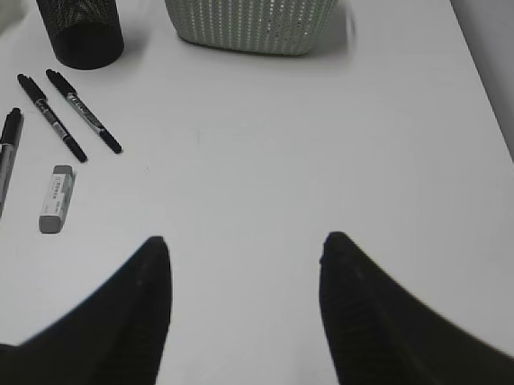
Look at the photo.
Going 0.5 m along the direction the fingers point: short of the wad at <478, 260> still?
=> Not in frame
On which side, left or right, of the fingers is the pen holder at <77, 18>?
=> Left
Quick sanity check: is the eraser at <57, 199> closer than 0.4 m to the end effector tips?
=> Yes
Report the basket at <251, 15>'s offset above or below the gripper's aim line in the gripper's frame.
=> 0.036 m up
